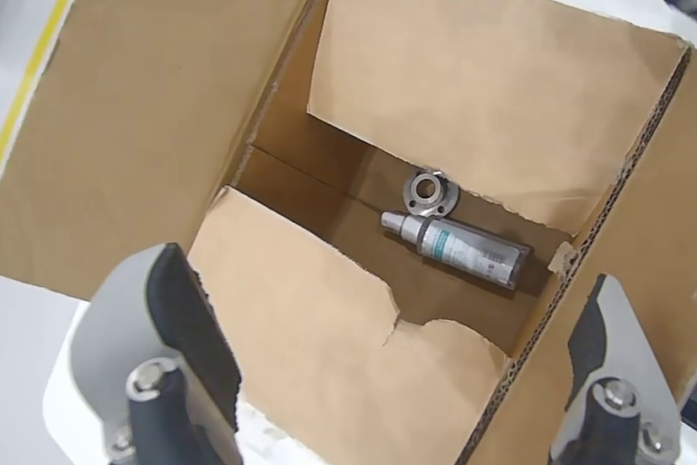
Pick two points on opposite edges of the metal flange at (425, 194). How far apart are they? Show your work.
Actual size ~ 5.4 cm
Edges: (403, 194), (458, 194)
Apparent size = 458 - 403 = 55 px
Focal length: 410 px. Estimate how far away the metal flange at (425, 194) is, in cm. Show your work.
Depth = focal length * actual size / apparent size = 410 * 5.4 / 55 = 40.3 cm
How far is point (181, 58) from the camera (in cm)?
26.4
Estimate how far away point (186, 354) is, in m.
0.091
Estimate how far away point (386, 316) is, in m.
0.240
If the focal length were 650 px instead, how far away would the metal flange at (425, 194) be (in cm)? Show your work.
Depth = focal length * actual size / apparent size = 650 * 5.4 / 55 = 63.8 cm
